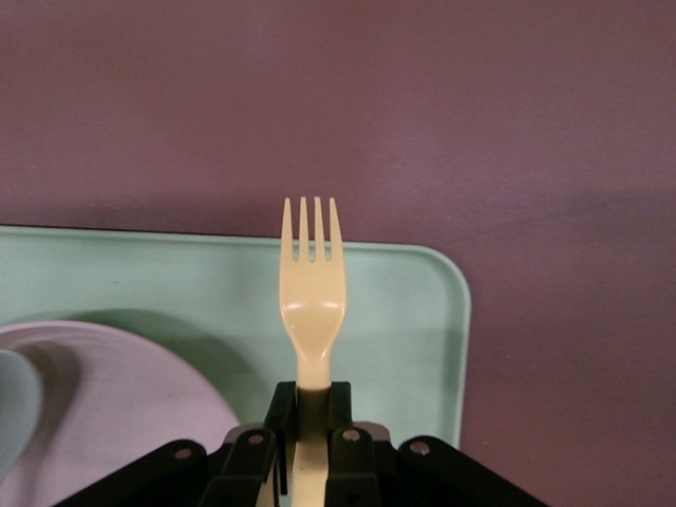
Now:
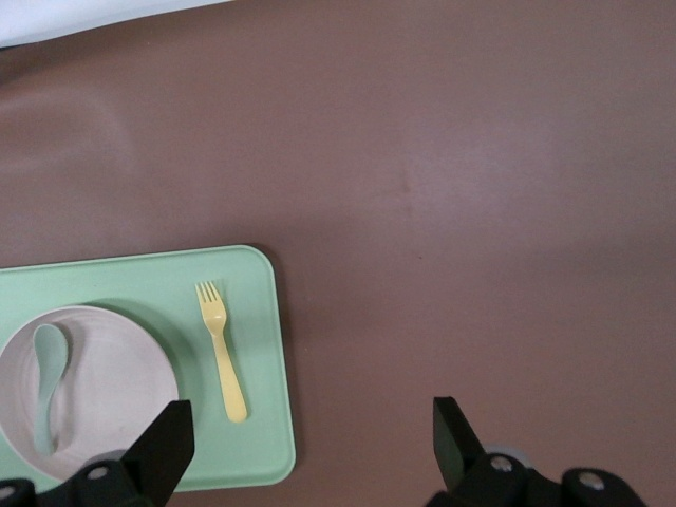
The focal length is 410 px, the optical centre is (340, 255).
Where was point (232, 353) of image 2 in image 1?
hidden
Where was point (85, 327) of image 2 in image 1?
[82, 361]
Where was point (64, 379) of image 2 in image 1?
[27, 455]
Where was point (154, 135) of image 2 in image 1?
[280, 13]
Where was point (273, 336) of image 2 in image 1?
[437, 413]
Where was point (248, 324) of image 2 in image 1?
[397, 388]
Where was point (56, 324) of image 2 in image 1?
[27, 351]
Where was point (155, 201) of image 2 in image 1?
[261, 138]
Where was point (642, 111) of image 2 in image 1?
out of view
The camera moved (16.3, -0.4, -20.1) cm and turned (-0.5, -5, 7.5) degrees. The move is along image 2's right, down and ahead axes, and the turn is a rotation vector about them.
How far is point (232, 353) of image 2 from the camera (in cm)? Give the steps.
Same point in image 1: hidden, so can't triangulate
Estimated depth: about 44.1 cm
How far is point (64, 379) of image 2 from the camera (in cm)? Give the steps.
Same point in image 1: (27, 455)
Lens distortion: small
With the camera's turn undone = (27, 455) rotated by (0.5, 5, -7.5) degrees = (107, 474)
Disparity in y = 474 - 379 = 95 px
Pixels from centre = 474 - 255 = 219 px
Depth = (focal length * move down - pixels from centre * move ahead) / disparity = (410 * (-0.4) - 219 * (-20.1)) / 95 = (-164 - (-4401.9)) / 95 = 4237.9 / 95 = 44.6 cm
